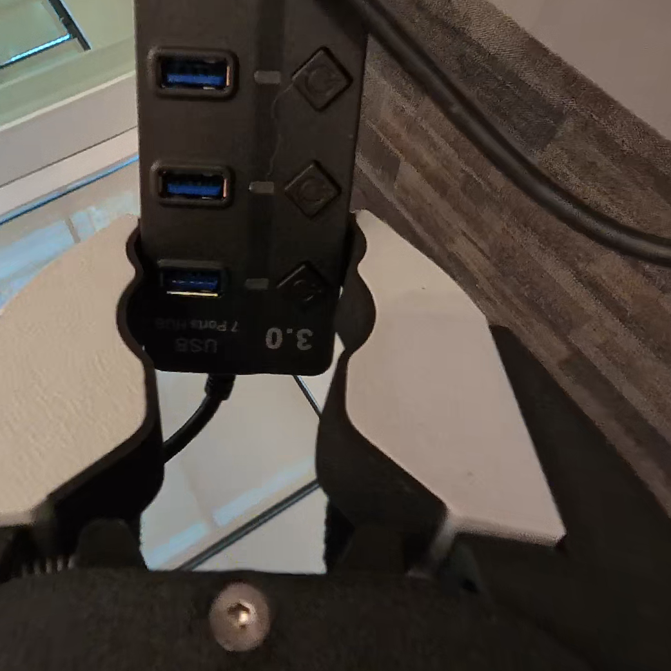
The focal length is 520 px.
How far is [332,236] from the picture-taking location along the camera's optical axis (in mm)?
112

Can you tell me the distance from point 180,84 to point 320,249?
45 mm

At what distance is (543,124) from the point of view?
1.573 m

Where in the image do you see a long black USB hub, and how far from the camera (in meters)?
(258, 9), 0.087 meters

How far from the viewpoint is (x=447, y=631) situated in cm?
5.6

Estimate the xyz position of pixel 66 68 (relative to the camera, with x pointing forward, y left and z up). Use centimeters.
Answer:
(281.1, 170.3, 169.3)

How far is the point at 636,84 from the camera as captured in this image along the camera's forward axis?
1.772 feet

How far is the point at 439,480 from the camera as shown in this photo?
7.3cm

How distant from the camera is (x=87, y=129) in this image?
2904mm

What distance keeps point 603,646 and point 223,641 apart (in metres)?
0.037

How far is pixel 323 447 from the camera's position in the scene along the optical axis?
8.1cm

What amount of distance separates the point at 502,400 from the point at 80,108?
133.27 inches

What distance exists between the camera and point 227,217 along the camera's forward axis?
106 millimetres

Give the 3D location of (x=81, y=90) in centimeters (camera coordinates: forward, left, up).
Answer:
(294.7, 166.7, 161.0)
